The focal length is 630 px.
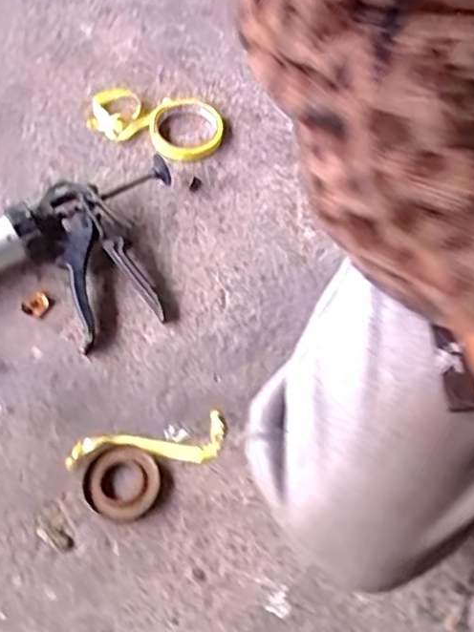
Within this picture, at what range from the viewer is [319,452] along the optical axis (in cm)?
43.1

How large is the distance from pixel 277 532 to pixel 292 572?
0.128 ft

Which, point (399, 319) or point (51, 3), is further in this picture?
point (51, 3)

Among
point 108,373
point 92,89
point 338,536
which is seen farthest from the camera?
point 92,89

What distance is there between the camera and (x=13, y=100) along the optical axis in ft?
2.83

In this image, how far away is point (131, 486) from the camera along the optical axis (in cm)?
61.7

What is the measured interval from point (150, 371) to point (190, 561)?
20.3cm

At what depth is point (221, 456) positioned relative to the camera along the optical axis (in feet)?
2.13

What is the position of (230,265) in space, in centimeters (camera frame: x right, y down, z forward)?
(-0.8, -6.0, 75.5)

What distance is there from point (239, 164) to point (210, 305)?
216 millimetres

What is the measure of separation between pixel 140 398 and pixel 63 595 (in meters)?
0.20

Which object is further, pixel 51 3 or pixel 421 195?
pixel 51 3

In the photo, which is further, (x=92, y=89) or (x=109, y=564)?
(x=92, y=89)

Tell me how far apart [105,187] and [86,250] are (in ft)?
0.40

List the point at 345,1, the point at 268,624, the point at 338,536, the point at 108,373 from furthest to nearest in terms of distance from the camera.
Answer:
1. the point at 108,373
2. the point at 268,624
3. the point at 338,536
4. the point at 345,1

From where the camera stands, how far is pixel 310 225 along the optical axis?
2.580 feet

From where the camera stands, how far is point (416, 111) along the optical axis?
0.887ft

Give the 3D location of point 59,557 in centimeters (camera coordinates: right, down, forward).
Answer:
(-16.9, 23.1, 59.2)

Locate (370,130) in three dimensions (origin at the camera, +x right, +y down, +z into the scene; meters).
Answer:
(0.067, -0.093, 0.315)

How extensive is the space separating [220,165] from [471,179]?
1.800ft

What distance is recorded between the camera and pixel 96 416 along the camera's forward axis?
65.9 cm

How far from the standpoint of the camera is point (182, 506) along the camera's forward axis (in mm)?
621

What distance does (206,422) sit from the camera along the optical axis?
0.67 m
